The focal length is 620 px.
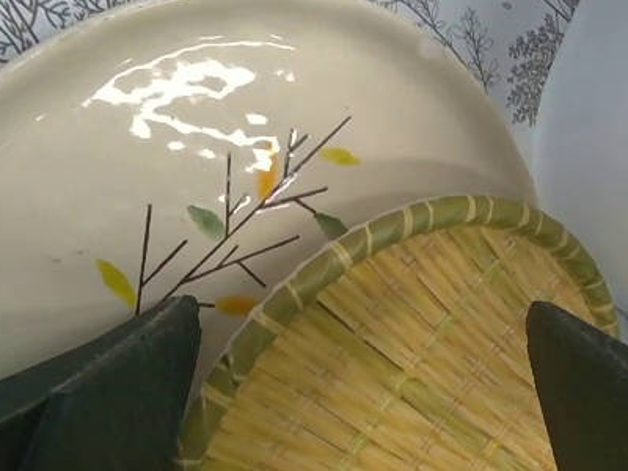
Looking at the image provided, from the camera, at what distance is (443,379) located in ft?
0.631

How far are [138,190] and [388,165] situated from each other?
7.1 cm

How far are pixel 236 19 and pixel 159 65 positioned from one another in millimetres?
21

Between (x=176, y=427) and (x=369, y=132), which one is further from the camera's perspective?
(x=369, y=132)

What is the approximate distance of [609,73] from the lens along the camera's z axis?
0.632 feet

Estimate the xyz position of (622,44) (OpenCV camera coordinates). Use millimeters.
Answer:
(99, -62, 190)

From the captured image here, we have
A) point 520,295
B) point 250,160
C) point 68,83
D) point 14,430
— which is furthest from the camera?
point 520,295

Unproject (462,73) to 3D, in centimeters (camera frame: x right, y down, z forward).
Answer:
(4.3, -4.7, 17.6)

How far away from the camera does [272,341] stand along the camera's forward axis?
14.6 cm

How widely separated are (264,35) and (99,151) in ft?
0.155

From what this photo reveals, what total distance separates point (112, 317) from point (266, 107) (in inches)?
2.44

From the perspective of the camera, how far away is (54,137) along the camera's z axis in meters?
0.133

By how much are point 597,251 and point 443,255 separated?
72 millimetres

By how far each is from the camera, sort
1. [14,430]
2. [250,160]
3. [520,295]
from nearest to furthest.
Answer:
[14,430]
[250,160]
[520,295]

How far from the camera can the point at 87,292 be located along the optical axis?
0.142m

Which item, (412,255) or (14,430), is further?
(412,255)

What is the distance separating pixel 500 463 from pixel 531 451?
0.59 inches

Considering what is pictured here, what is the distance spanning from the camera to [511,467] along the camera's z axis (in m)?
0.217

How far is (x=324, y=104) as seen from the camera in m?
0.162

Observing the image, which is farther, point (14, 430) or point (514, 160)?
point (514, 160)

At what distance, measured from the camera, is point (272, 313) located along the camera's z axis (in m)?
0.144

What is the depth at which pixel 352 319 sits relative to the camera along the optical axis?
169 mm

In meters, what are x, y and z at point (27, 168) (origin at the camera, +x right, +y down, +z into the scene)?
(-0.059, -0.014, 0.131)
